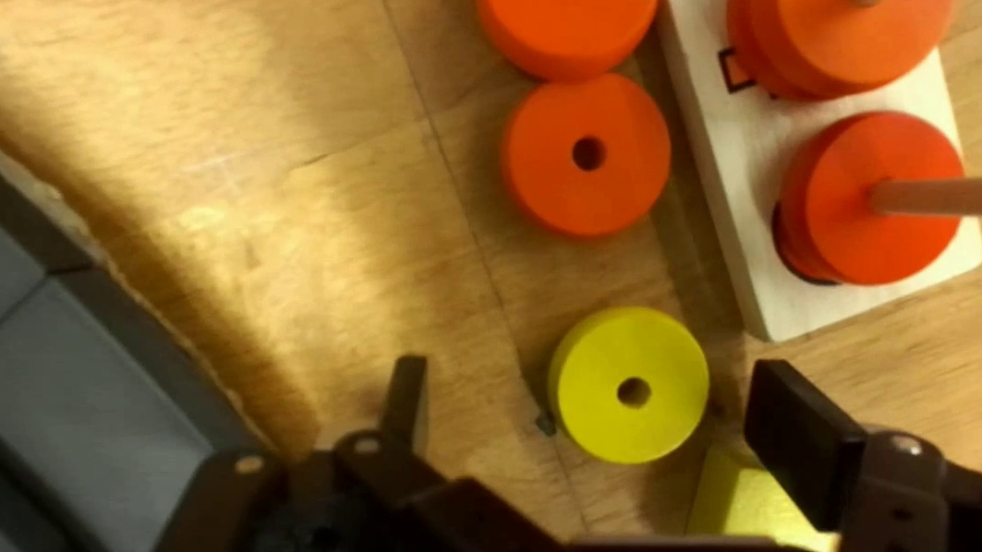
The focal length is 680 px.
Is the breadth of the yellow block at <630, 374> smaller than 8 cm? Reply YES or NO.
YES
Am I right that the orange disc at <585, 148> is wider than 2 cm? Reply YES or NO.
YES
